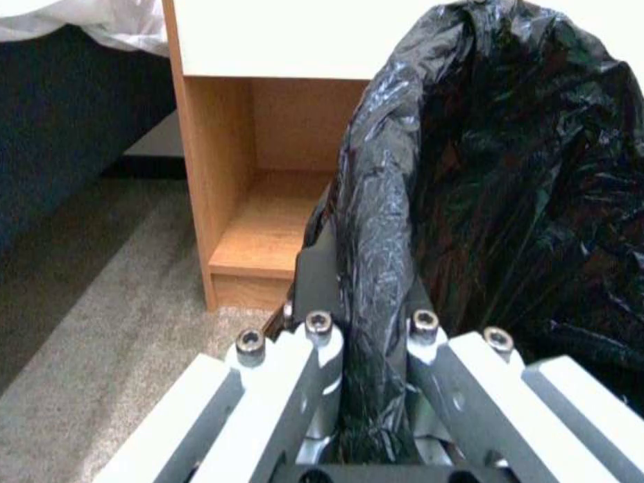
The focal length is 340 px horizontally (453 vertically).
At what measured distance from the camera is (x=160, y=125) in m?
0.853

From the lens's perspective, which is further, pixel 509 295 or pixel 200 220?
pixel 200 220

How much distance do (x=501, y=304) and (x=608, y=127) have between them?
87 mm

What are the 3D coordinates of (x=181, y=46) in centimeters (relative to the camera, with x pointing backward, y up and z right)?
(-39.6, 17.1, -16.5)

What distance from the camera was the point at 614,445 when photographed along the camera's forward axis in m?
0.063

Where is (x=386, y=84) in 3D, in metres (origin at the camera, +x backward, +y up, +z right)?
(-0.126, 0.043, 0.024)

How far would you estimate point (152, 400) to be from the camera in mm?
439

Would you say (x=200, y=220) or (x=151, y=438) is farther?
(x=200, y=220)

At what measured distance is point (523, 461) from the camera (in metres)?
0.062

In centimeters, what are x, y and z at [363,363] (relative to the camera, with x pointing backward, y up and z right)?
(-8.8, -2.4, 1.1)

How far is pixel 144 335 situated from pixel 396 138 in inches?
20.45

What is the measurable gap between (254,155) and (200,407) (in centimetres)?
68.7

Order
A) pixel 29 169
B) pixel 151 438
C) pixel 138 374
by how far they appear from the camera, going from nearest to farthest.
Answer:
pixel 151 438 → pixel 29 169 → pixel 138 374

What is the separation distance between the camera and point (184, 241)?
2.245ft

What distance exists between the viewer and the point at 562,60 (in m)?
0.147

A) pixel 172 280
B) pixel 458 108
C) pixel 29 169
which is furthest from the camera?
pixel 172 280

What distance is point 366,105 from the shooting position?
12.4 cm

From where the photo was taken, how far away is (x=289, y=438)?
0.074 meters

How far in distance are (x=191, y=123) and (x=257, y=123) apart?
11.61 inches

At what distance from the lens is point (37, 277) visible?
0.617 metres

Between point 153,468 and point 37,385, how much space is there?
549 millimetres

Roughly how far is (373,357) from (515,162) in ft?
0.445

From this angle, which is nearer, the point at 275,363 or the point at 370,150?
the point at 275,363
